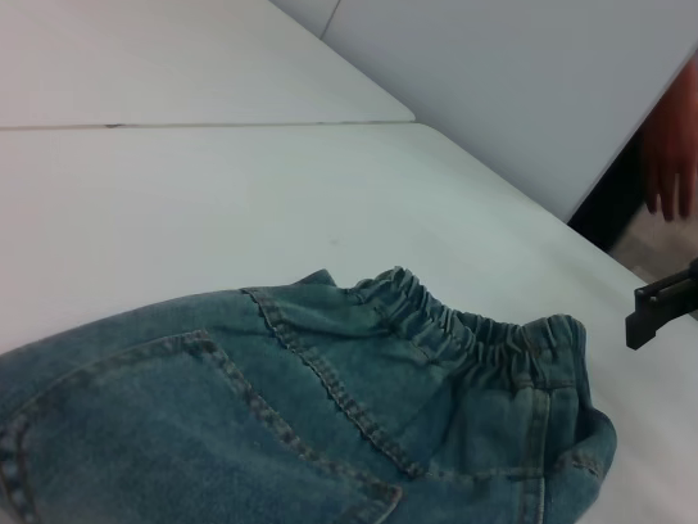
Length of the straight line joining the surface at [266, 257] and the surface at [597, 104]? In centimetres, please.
50.2 centimetres
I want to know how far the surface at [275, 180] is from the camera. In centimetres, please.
57.7 centimetres
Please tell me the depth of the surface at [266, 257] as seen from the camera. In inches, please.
18.8 inches
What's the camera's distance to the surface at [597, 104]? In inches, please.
32.9 inches
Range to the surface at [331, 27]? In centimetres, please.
98.0 centimetres
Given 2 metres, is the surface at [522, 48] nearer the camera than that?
Yes
